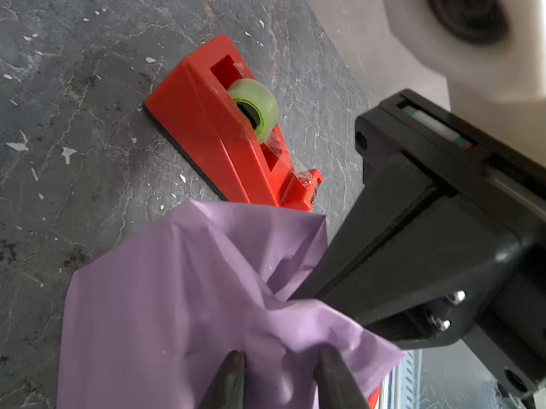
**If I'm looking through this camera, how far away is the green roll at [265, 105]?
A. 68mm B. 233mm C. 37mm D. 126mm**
B. 233mm

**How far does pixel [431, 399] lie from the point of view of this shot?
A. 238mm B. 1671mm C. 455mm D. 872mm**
C. 455mm

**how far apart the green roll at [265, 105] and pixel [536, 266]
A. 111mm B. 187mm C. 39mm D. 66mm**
B. 187mm

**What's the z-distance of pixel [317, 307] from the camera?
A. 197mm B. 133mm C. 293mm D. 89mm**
D. 89mm

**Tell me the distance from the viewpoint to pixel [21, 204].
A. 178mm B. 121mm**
A. 178mm

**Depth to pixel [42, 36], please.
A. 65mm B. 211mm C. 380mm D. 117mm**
B. 211mm

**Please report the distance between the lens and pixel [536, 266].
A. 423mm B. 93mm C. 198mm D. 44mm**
B. 93mm

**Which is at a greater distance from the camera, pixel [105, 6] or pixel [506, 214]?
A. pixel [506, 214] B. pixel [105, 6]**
B. pixel [105, 6]

